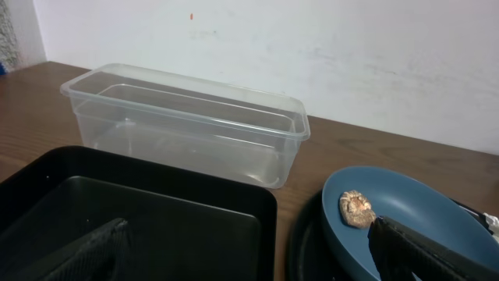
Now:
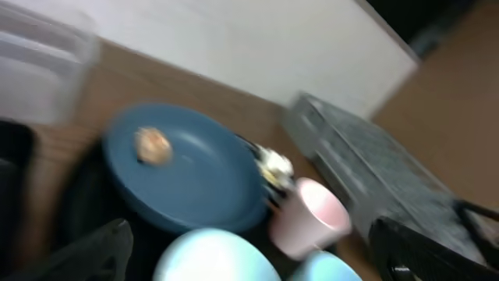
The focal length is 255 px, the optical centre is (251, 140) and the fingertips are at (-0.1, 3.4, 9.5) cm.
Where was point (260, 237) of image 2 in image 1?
out of view
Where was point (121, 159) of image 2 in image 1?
[331, 221]
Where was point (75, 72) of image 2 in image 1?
[288, 146]
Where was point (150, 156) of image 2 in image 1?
[355, 220]
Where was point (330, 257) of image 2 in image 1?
out of view
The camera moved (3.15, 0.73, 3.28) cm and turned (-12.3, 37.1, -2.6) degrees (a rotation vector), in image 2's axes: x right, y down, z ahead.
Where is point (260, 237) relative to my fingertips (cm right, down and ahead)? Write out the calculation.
Match in image 1: out of view, so can't triangulate
Depth ≈ 33.4 cm
Right of the camera = (x − centre x) × depth ÷ focal length = (260 − 251) × 33.4 ÷ 255 = 1.2 cm
Down from the camera = (y − centre y) × depth ÷ focal length = (237 − 140) × 33.4 ÷ 255 = 12.7 cm
From the fingertips = (right, down, depth) − fingertips = (1.2, 12.7, 33.4) − (-0.1, 3.4, 9.5) = (1.3, 9.3, 23.9) cm
Between the fingers? no
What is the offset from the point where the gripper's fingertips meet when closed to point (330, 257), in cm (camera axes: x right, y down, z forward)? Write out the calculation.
Match in image 1: out of view, so can't triangulate
Depth ≈ 24.1 cm
Right of the camera = (x − centre x) × depth ÷ focal length = (330 − 251) × 24.1 ÷ 255 = 7.5 cm
Down from the camera = (y − centre y) × depth ÷ focal length = (257 − 140) × 24.1 ÷ 255 = 11.1 cm
From the fingertips = (right, down, depth) − fingertips = (7.5, 11.1, 24.1) − (-0.1, 3.4, 9.5) = (7.6, 7.7, 14.6) cm
Between the fingers? no
